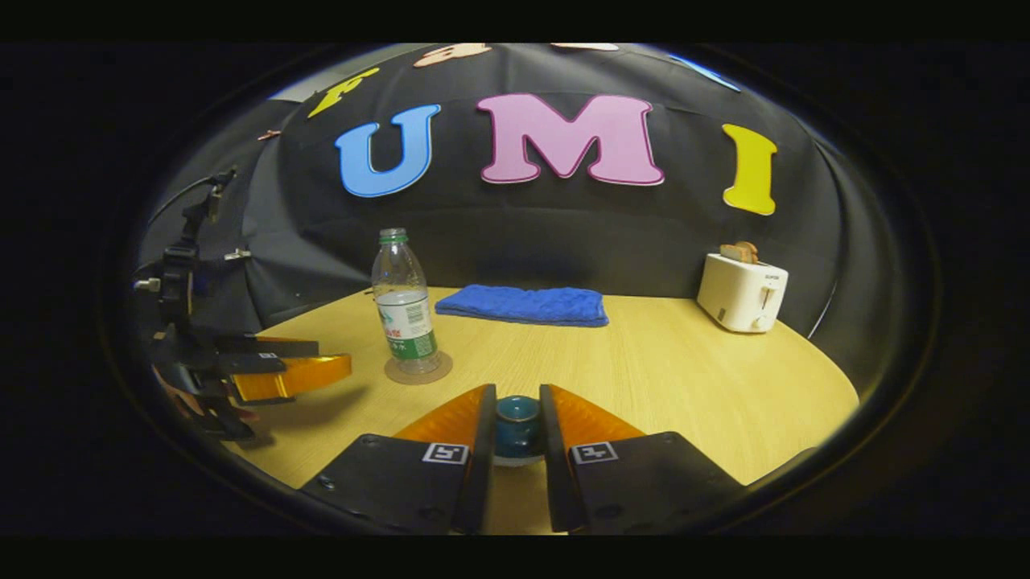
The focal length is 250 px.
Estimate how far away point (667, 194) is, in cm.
38.3
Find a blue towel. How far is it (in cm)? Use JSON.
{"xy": [566, 306], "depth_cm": 47.9}
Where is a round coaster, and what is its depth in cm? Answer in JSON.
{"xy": [409, 379], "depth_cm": 28.3}
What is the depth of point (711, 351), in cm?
30.2
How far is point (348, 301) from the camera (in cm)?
58.2
